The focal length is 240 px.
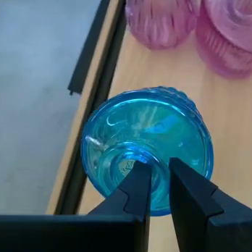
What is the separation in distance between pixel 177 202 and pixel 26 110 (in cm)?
126.3

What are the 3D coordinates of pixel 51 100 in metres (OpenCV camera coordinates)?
(-0.377, -0.130, 1.202)

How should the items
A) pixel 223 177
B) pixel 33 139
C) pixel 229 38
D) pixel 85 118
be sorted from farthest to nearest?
1. pixel 33 139
2. pixel 85 118
3. pixel 223 177
4. pixel 229 38

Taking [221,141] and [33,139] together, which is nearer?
[221,141]

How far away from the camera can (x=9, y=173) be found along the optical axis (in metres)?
1.229

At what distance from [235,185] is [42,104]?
1142 mm

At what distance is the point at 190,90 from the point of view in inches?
8.70

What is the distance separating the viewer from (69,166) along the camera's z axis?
0.269 metres

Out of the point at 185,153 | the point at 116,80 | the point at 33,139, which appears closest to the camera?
the point at 185,153

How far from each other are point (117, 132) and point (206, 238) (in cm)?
6.6

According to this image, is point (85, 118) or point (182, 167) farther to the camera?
point (85, 118)

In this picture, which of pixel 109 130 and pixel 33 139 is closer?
pixel 109 130

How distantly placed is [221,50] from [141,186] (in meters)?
0.145

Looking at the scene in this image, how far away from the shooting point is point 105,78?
262 millimetres

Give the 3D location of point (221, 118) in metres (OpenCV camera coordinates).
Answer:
(0.089, -0.007, 0.214)

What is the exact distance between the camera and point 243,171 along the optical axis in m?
0.207

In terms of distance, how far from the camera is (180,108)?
113mm

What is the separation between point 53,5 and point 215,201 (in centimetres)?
138.4

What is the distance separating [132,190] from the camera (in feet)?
0.238

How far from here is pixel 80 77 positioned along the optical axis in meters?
0.654

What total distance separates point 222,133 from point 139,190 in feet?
0.539

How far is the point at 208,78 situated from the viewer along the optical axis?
0.218 m

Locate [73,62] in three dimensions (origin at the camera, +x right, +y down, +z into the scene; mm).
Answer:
(-262, -317, 1186)
